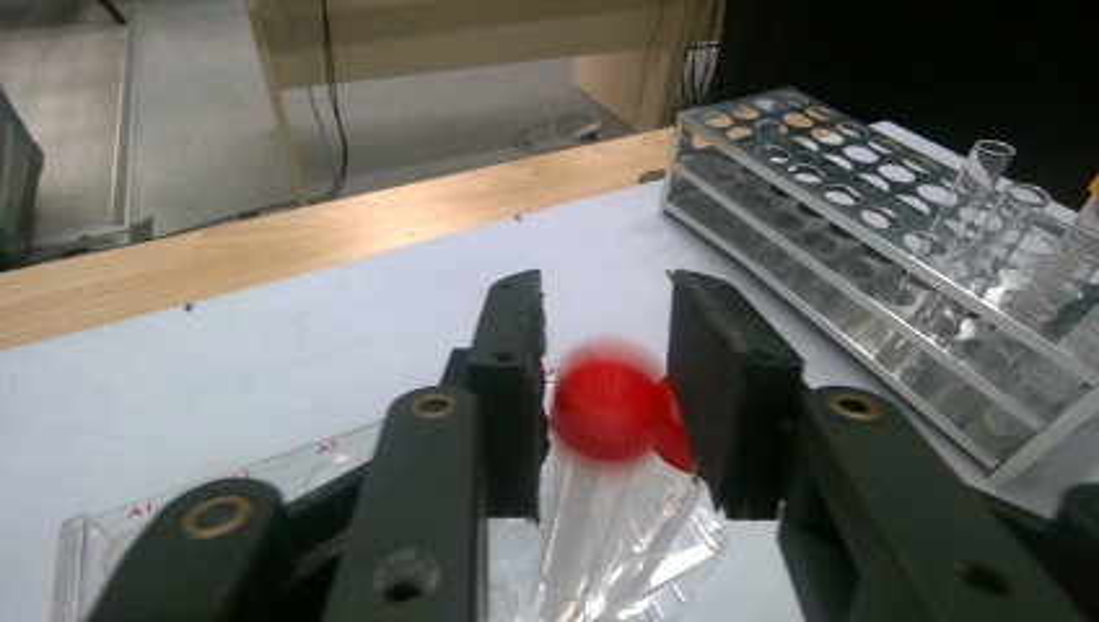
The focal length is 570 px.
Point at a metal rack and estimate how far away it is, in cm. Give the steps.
Position in the image: (799, 187)
Opposite edges: (707, 107), (1085, 419)
Span in pixels = √((1085 − 707)² + (419 − 107)²) = 490 px
Physical span ≈ 24.1 cm
Distance from the camera = focal length × physical span / span in pixels = 570 × 24.1 / 490 = 28.0 cm
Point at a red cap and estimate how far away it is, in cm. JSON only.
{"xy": [672, 447], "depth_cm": 9.8}
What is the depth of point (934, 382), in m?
0.264
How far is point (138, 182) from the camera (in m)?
1.605
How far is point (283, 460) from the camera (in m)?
0.237
